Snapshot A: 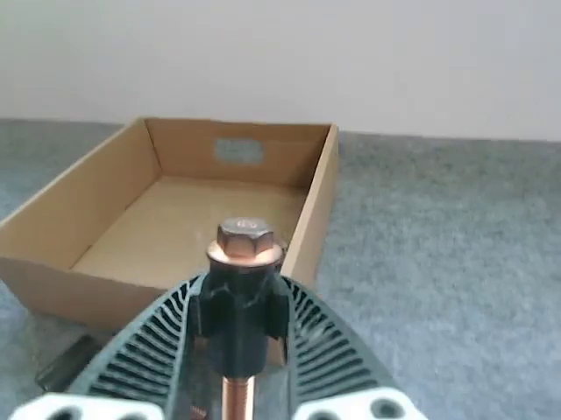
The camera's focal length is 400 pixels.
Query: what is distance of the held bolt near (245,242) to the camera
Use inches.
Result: Around 4.2in.
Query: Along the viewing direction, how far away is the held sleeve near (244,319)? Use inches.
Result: About 4.3in.
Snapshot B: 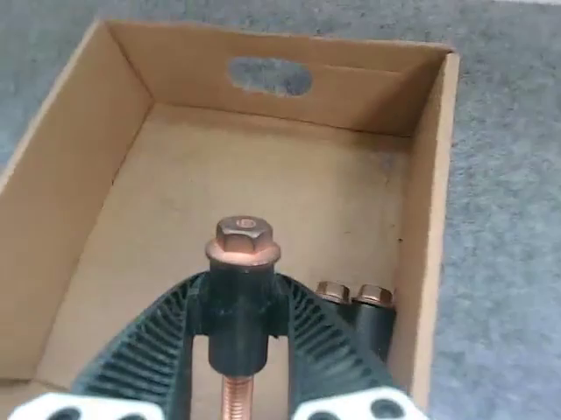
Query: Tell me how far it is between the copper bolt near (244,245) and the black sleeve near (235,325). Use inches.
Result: Best guess: 0.9in.
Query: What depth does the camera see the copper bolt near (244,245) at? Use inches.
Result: Roughly 4.2in.
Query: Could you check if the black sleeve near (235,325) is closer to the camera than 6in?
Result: yes
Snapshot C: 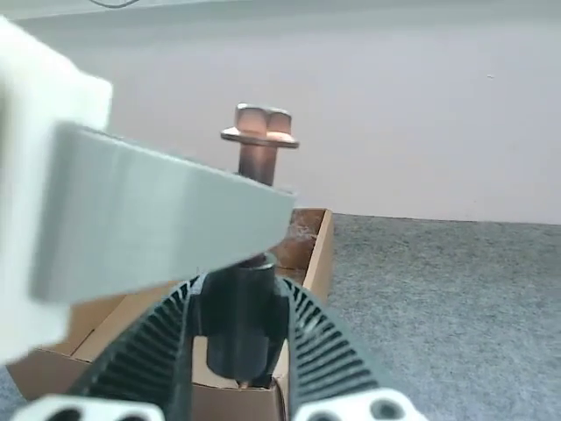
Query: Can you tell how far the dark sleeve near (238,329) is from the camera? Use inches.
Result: 4.3in, roughly.
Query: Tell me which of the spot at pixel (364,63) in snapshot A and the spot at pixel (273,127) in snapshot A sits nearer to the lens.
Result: I'd say the spot at pixel (273,127) in snapshot A.
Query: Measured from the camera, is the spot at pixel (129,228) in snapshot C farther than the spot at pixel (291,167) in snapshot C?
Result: no
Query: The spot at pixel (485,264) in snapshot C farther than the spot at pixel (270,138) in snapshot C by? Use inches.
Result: 10.1in behind.
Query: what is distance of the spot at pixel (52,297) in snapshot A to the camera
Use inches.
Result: Estimated at 9.6in.
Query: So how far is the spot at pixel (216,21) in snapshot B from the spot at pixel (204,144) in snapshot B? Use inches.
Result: ~4.8in
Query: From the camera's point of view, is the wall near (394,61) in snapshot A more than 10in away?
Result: yes
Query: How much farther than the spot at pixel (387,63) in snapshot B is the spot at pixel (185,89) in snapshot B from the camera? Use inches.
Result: Around 2.5in, I think.
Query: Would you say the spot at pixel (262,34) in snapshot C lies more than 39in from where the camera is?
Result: no
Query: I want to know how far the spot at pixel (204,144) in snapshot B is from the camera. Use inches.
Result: The depth is 10.3in.
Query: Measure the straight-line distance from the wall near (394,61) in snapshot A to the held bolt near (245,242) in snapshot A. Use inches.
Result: Close to 13.7in.
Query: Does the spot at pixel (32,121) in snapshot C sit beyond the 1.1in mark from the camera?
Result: yes
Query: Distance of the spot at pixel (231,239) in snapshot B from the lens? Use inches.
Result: I'd estimate 4.2in.
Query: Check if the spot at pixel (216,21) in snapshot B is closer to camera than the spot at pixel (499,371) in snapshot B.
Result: no
